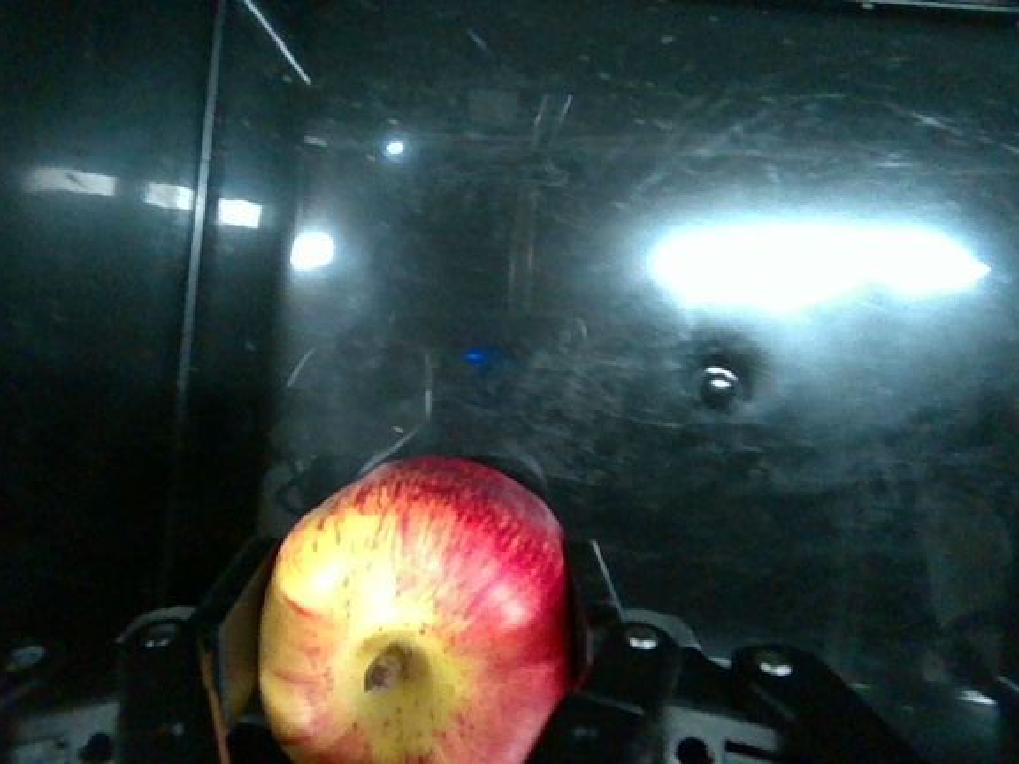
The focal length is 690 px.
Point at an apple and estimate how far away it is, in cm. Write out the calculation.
Position in the image: (414, 626)
Edges: (264, 610), (568, 610)
Span in pixels = 568 - 264 = 304 px
Physical span ≈ 5.8 cm
Depth = focal length × physical span / span in pixels = 690 × 5.8 / 304 = 13.2 cm
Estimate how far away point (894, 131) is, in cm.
18.0
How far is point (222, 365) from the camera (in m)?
0.192
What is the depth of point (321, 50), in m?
0.190
